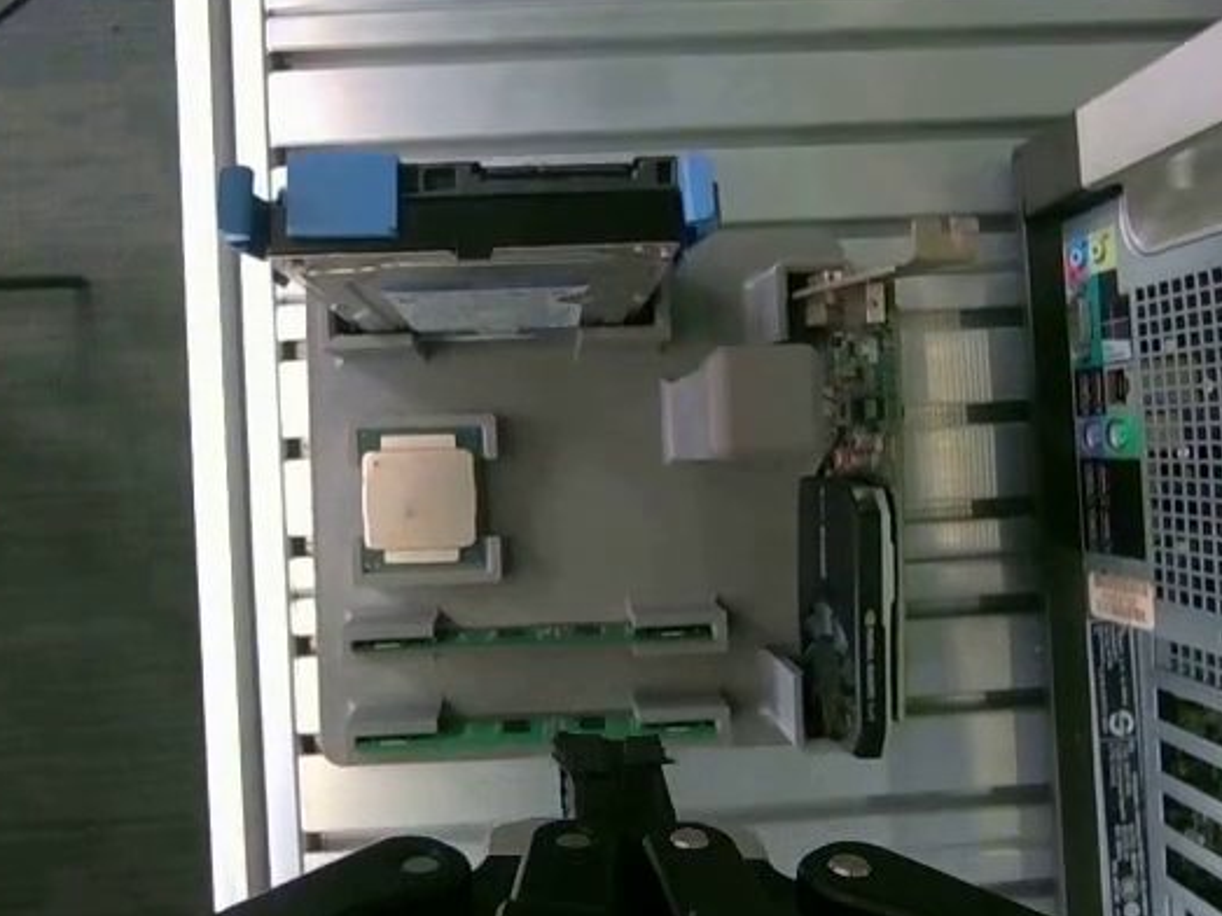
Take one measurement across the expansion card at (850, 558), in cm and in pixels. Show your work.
Actual size ≈ 15.4 cm
Edge pixels: (848, 288), (852, 751)
Size in pixels = √((852 - 848)² + (751 - 288)²) = 463 px
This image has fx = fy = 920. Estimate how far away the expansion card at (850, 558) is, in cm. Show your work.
Depth = focal length × actual size / size in pixels = 920 × 15.4 / 463 = 30.6 cm
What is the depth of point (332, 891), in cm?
9.2
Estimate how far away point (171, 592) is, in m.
1.197
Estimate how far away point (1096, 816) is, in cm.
36.2
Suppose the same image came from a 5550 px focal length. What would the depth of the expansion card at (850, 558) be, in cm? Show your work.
Depth = focal length × actual size / size in pixels = 5550 × 15.4 / 463 = 184.6 cm
